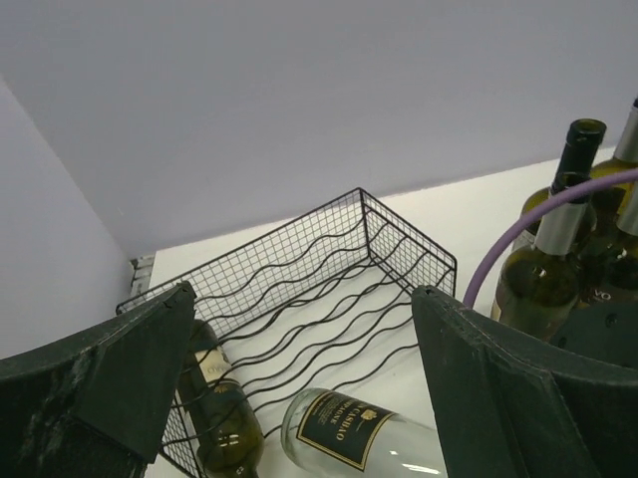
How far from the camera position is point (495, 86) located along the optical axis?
696mm

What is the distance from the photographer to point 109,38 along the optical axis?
0.551 m

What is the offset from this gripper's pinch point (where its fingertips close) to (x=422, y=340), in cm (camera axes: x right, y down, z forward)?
(4.2, 1.6, -1.1)

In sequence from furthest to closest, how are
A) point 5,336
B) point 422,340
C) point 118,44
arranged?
point 118,44 > point 5,336 > point 422,340

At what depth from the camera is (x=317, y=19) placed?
58.0cm

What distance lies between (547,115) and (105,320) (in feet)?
2.956

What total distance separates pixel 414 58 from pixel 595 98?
391 millimetres

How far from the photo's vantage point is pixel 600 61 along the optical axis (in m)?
0.698

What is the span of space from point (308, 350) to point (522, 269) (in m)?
0.318

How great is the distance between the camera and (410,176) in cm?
79.4

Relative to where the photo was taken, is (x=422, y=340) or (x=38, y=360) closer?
(x=38, y=360)

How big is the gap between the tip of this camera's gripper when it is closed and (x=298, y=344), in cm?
44.4

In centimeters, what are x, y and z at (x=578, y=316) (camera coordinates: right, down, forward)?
(13.0, 3.7, 19.6)

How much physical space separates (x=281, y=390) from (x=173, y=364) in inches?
16.69

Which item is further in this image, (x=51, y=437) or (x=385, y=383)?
(x=385, y=383)

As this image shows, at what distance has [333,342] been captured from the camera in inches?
22.33

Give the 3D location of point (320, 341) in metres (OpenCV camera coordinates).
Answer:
(-0.002, 0.142, 0.572)

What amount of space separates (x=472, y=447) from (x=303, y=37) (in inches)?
24.48

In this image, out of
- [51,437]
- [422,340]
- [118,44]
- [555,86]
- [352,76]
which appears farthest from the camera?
[555,86]

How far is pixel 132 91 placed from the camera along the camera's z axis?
60.3 centimetres

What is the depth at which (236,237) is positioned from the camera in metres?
0.789

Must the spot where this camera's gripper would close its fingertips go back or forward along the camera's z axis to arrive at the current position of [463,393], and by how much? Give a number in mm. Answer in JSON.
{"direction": "back", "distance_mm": 50}

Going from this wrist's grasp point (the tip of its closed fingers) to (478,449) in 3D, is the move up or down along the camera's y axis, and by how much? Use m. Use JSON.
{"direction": "down", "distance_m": 0.029}

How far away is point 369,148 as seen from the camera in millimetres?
738

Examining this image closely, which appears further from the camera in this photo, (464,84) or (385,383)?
(464,84)

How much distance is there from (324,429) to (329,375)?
0.172m

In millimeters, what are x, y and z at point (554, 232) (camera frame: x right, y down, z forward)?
(194, -9, 322)
